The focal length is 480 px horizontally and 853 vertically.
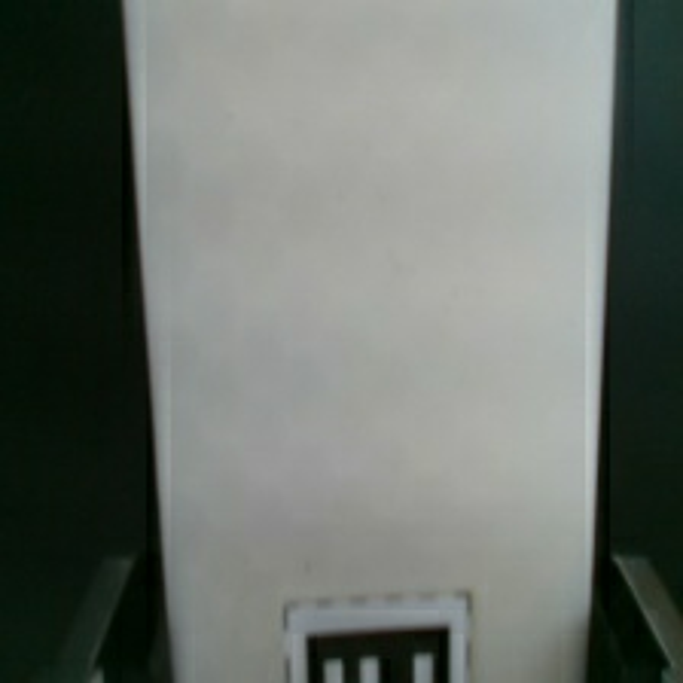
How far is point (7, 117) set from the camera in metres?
0.192

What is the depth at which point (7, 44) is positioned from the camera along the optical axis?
18.8cm

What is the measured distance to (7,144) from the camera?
0.633 feet

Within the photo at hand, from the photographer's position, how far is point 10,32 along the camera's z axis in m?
0.188

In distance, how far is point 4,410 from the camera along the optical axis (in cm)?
20.5
